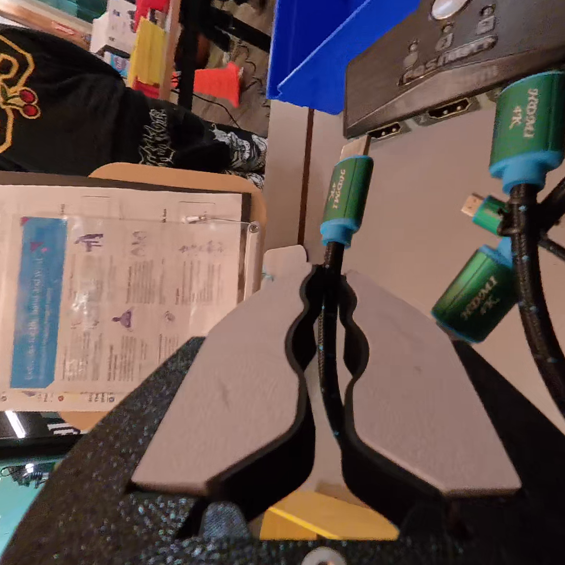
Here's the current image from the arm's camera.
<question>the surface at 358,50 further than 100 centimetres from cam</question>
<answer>Nope.</answer>
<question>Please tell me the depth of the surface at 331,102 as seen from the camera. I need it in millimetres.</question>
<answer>530</answer>
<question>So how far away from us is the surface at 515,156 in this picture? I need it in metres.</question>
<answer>0.104</answer>
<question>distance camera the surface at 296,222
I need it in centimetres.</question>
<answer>63.6</answer>
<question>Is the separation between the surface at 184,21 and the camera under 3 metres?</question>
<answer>Yep.</answer>
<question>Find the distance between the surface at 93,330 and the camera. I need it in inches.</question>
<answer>20.2</answer>
